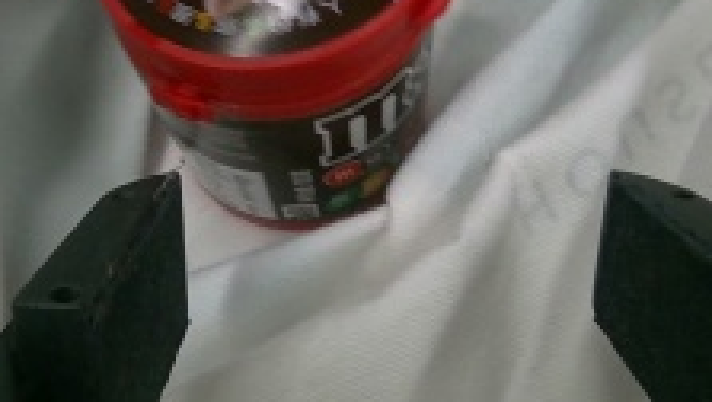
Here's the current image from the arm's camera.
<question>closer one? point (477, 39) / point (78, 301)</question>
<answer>Point (78, 301).</answer>
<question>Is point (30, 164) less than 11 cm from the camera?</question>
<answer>No.</answer>
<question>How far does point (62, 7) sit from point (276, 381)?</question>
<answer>10.6 cm.</answer>
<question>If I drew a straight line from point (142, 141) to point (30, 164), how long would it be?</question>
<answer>3.0 cm.</answer>
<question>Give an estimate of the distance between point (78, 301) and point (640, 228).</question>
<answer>6.7 cm.</answer>
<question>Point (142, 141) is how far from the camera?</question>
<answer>18.0 cm.</answer>
